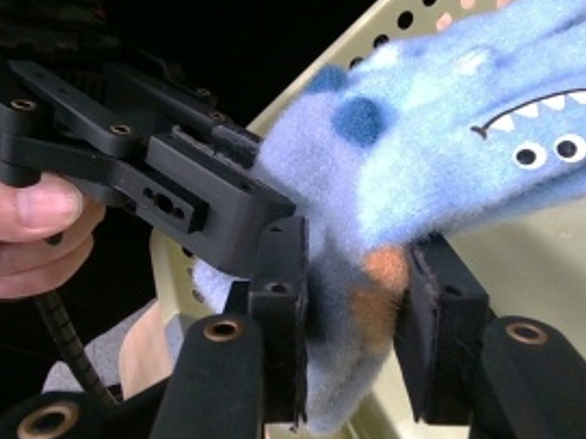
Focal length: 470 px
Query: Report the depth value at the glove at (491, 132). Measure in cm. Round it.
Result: about 8 centimeters
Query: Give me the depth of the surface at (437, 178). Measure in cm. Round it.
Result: about 9 centimeters
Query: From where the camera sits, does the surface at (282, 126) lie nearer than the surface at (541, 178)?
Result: no
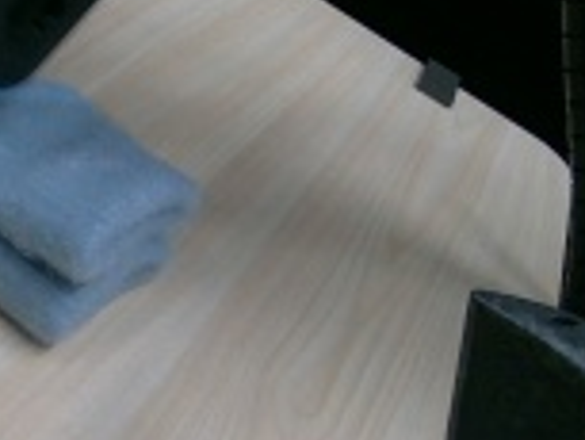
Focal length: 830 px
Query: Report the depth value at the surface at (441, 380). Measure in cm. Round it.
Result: about 27 centimeters
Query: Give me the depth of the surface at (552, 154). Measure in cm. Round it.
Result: about 48 centimeters
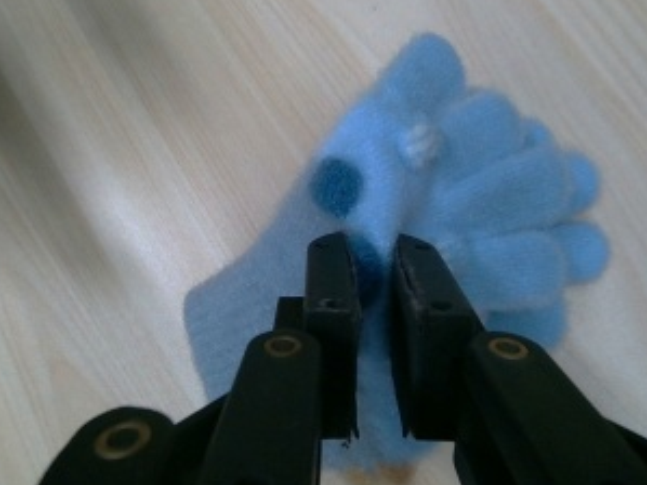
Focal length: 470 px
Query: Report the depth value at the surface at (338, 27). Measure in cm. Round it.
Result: about 17 centimeters
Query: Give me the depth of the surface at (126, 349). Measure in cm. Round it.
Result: about 17 centimeters
